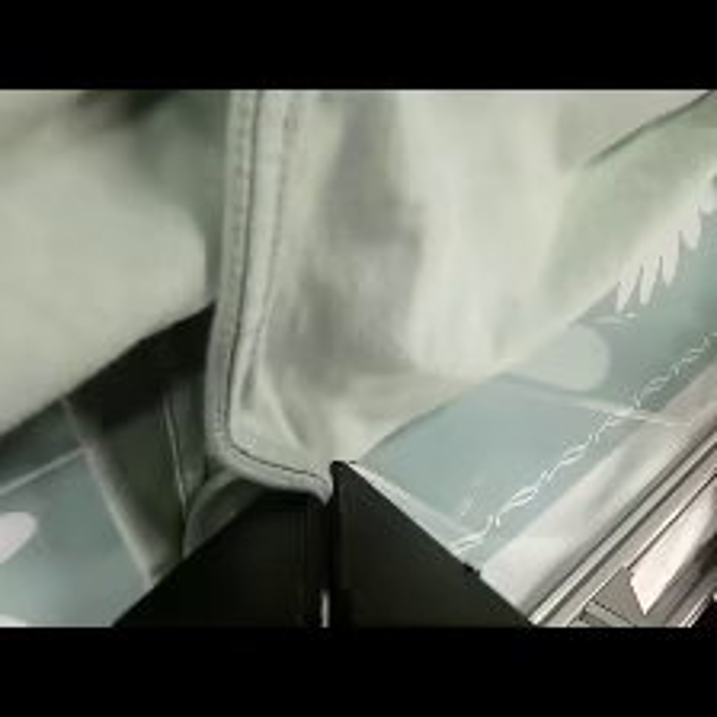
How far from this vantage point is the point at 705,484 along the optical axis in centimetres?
43.9

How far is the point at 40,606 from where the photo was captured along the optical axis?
6.01 inches

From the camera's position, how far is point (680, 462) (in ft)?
1.352
